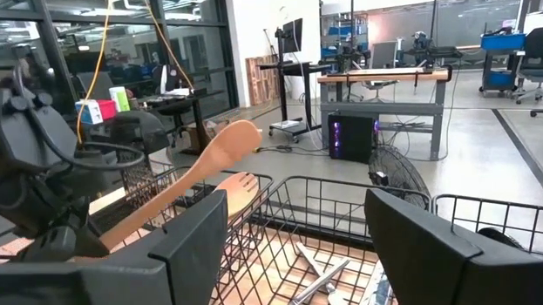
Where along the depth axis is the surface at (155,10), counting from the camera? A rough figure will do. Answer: around 390 centimeters
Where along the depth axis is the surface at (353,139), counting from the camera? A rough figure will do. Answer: around 301 centimeters
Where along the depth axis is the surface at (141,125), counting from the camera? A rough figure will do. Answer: around 54 centimeters
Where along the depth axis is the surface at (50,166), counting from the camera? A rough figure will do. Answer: around 26 centimeters
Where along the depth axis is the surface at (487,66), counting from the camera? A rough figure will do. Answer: around 480 centimeters
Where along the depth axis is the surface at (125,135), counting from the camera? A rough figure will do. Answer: around 57 centimeters
